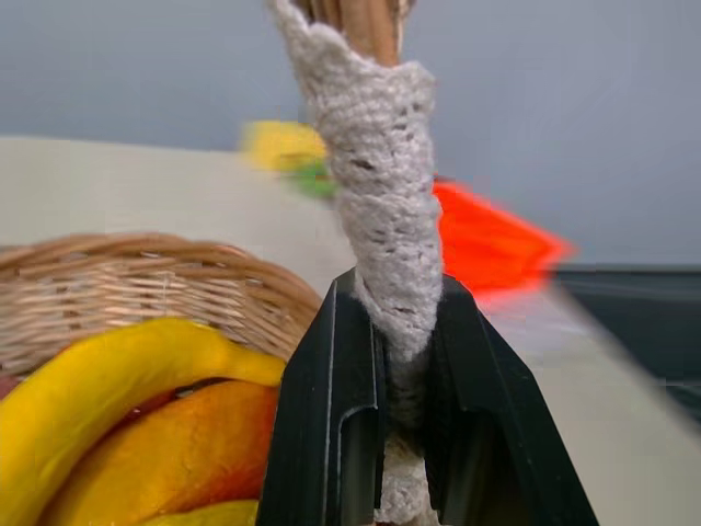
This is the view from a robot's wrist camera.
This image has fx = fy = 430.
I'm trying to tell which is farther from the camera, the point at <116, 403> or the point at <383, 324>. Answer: point at <116, 403>
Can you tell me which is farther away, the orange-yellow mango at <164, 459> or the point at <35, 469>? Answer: orange-yellow mango at <164, 459>
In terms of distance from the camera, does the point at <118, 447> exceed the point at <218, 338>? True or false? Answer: false
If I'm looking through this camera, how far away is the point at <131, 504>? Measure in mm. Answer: 132
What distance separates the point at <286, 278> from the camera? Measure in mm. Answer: 209
